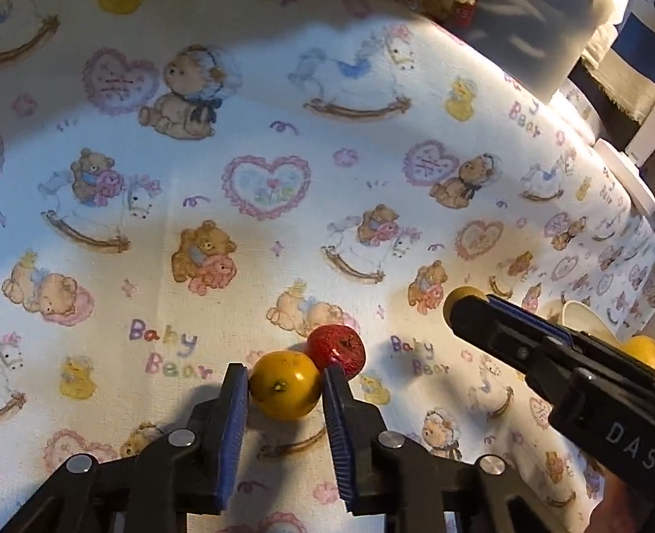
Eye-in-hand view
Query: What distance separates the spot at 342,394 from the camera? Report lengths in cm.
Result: 10.0 cm or so.
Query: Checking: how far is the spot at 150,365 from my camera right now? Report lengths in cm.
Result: The camera is 11.9 cm from the spot at 150,365.
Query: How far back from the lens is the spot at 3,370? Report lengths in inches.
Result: Roughly 3.3 in from the viewpoint.
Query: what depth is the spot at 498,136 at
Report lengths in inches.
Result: It's about 5.5 in away.
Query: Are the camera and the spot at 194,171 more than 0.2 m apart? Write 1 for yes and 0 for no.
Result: 0
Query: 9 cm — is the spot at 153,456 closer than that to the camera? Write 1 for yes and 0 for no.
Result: 1
